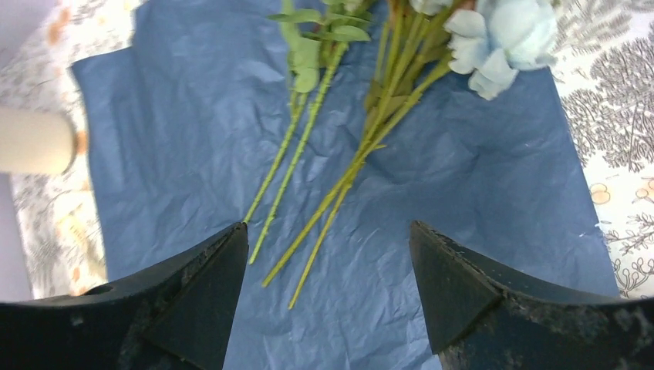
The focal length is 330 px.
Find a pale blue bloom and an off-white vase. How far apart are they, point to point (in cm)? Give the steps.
Pale blue bloom: pixel (503, 42), depth ≈ 21.8 cm
Off-white vase: pixel (37, 134), depth ≈ 47.8 cm
Offset in the image plane ≈ 53.9 cm
Depth offset = 47.8 - 21.8 = 26.0 cm
Total distance = √(offset in the image plane² + depth offset²) = √(53.9² + 26.0²) = 59.8 cm
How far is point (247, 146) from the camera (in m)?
0.35
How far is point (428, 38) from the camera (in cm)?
25.4
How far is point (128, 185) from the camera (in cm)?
45.1
